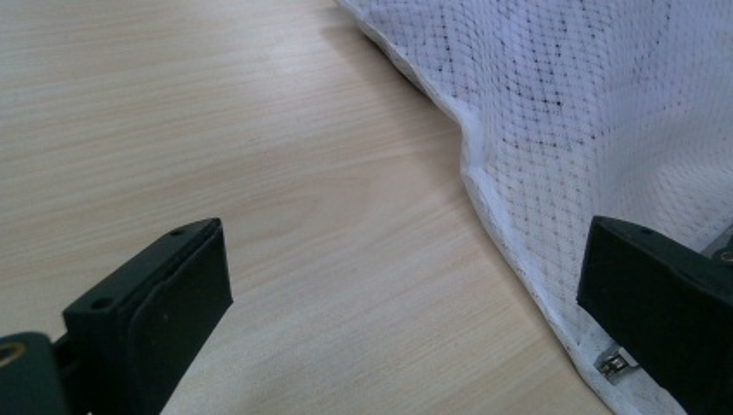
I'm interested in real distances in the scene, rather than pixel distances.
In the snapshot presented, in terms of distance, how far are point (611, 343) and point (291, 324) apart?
0.144 m

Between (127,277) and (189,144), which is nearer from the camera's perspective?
(127,277)

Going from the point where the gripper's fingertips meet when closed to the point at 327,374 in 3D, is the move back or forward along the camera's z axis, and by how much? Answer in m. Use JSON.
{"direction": "forward", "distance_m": 0.038}

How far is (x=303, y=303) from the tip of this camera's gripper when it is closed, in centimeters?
7.3

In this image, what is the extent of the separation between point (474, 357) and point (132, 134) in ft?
0.676

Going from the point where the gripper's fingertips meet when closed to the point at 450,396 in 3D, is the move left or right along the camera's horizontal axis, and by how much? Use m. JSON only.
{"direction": "right", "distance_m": 0.025}

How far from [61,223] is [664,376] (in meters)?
0.221

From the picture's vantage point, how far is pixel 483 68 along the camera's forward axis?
22.0 cm

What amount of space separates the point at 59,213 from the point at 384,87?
7.48 inches

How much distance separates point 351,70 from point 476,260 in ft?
0.490

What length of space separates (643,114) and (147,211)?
29.5 cm

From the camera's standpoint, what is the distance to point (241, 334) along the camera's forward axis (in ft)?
0.511

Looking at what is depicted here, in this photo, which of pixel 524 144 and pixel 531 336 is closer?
pixel 531 336

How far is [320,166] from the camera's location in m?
0.206

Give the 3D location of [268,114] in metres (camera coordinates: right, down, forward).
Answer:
(-0.058, -0.055, 0.221)

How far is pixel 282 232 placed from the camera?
0.599 ft

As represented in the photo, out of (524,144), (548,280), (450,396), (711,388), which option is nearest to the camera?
(711,388)

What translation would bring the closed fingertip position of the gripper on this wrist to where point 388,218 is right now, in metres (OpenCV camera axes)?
(0.001, -0.002, 0.081)

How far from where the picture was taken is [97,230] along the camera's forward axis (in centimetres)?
17.1

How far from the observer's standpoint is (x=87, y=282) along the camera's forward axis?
0.158 metres

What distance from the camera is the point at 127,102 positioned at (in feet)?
0.692

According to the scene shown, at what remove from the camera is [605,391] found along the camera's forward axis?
16.0cm

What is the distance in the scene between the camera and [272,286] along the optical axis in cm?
16.8

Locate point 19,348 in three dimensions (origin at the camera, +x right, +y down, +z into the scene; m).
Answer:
(-0.050, 0.020, 0.054)

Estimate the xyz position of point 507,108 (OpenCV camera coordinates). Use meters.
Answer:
(0.082, -0.058, 0.219)

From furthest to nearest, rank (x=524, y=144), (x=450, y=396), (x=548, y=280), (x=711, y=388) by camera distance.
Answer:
(x=524, y=144), (x=548, y=280), (x=450, y=396), (x=711, y=388)

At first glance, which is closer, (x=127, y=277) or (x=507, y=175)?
(x=127, y=277)
